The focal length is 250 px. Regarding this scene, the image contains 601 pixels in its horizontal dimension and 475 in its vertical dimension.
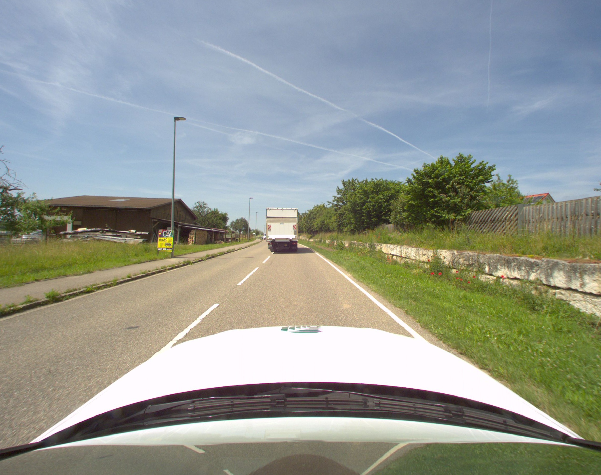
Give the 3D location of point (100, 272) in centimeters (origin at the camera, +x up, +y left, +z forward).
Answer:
(-123, 722, 878)

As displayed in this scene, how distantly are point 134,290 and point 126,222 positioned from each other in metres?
29.4

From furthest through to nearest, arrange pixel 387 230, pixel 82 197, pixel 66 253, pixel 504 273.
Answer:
pixel 82 197 → pixel 387 230 → pixel 66 253 → pixel 504 273

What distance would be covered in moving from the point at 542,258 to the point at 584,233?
8.52 ft

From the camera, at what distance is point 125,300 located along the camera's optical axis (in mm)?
5736

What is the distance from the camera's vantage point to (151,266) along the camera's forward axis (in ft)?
34.9

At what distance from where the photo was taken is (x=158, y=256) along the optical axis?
13586 millimetres

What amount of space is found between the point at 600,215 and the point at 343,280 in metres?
6.56

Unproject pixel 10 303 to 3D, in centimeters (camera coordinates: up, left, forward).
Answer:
(-129, 573, 482)

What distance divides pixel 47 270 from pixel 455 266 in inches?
528

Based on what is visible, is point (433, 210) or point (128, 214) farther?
point (128, 214)

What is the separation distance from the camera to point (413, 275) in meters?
8.36

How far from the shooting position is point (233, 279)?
8.29 metres

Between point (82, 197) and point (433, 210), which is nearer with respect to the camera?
point (433, 210)

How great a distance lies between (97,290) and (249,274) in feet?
15.0

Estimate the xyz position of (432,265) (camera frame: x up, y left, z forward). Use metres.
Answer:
(-0.98, -4.67, 8.77)

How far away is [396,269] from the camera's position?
964 cm

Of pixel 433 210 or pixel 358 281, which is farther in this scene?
pixel 433 210

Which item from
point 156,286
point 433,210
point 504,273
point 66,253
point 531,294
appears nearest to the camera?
point 531,294

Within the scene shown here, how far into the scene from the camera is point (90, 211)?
98.3 ft

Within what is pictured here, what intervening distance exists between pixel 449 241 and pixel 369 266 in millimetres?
3338

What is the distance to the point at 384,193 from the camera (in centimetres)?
2134

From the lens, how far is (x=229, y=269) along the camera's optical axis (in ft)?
34.6
